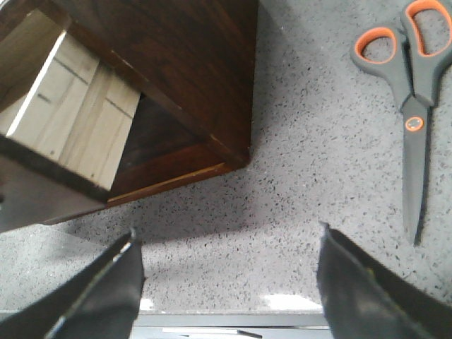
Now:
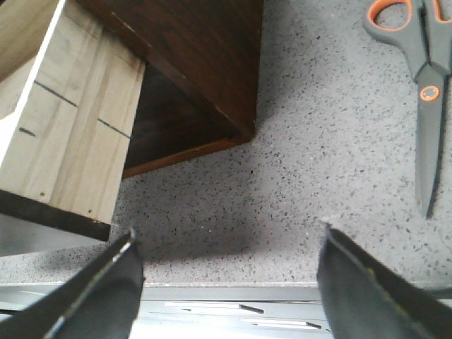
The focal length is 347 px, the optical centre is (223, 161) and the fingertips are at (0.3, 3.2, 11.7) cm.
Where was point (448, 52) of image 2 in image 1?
[431, 85]
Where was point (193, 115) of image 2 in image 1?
[188, 143]
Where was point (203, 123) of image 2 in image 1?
[198, 151]
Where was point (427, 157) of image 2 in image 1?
[413, 185]
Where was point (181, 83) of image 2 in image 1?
[177, 114]
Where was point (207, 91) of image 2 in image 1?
[202, 120]
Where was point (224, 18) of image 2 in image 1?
[219, 50]
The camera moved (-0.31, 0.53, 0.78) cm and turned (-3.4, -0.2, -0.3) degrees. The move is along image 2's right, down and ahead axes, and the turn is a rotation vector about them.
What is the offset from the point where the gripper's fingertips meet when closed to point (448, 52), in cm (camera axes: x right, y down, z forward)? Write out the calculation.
In image 1: (431, 85)
Lens distortion: small
With the camera's turn undone = (431, 85) rotated by (3.4, 0.2, 0.3) degrees = (436, 64)
Shift in x = 436 - 448 = -12 px
Pixels from centre = 436 - 223 = 213 px
Depth = (focal length * move right - pixels from centre * move ahead) / shift = (347 * (-0.31) - 213 * 0.78) / (-12) = (-107.57 - 166.14) / (-12) = -273.71 / (-12) = 22.8 cm
Right of the camera: about 14.6 cm
Down from the camera: about -7.1 cm
Offset = (right, down, depth) - fingertips = (14.6, -7.1, 22.8) - (0.3, 3.2, 11.7) = (14.3, -10.3, 11.1) cm
Is that point where the fingertips would close? no
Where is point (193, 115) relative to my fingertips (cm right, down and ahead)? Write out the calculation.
In image 1: (188, 143)
Lens distortion: small
With the camera's turn undone = (188, 143) rotated by (3.4, 0.2, 0.3) degrees = (189, 122)
Shift in y = 122 - 115 = 7 px, too small to triangulate
Depth by eye: about 27.8 cm
Right of the camera = (x - centre x) * depth / focal length = (193 - 223) * 27.8 / 347 = -2.4 cm
Down from the camera = (y - centre y) * depth / focal length = (115 - 161) * 27.8 / 347 = -3.7 cm
Offset = (right, down, depth) - fingertips = (-2.4, -3.7, 27.8) - (0.3, 3.2, 11.7) = (-2.7, -6.9, 16.1) cm
Is that point where the fingertips would close? no
